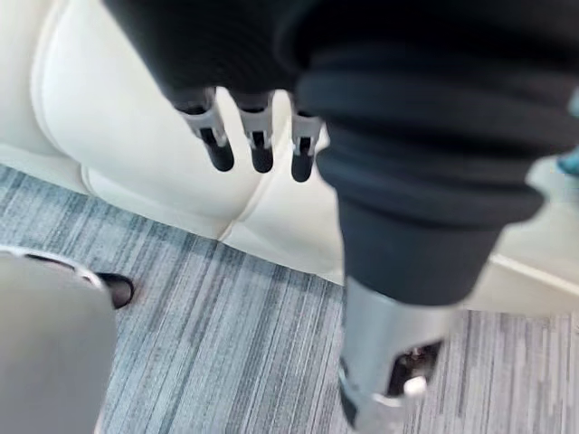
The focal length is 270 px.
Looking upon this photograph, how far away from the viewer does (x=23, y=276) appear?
0.18 meters

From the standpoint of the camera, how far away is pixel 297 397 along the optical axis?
56.2 cm

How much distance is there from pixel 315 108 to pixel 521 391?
1.14 metres

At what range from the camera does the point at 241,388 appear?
20.73 inches

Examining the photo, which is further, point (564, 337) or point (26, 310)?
point (564, 337)

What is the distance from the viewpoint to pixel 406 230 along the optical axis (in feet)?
0.13

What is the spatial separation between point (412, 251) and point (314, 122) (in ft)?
0.31

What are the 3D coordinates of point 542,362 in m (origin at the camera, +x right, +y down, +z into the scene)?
(0.785, 0.437, 0.864)

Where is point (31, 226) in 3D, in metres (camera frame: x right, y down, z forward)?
(-0.439, 0.002, 0.452)

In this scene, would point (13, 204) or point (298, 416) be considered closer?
point (13, 204)

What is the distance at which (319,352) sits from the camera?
0.59 metres

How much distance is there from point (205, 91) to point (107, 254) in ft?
1.69

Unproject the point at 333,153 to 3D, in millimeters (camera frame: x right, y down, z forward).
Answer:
(6, -11, 42)

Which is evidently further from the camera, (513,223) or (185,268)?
(185,268)

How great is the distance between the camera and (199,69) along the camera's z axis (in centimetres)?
6.3

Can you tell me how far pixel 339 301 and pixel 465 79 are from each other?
627mm

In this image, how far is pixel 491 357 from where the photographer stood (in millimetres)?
786

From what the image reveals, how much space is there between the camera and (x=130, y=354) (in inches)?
18.64

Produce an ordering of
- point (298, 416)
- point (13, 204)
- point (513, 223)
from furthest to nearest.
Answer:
point (298, 416) → point (13, 204) → point (513, 223)

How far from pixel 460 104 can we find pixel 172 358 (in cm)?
57.6

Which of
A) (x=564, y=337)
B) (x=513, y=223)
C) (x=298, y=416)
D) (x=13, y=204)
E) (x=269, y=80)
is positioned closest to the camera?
(x=513, y=223)

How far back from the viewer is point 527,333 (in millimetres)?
859

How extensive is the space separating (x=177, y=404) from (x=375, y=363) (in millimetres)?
561
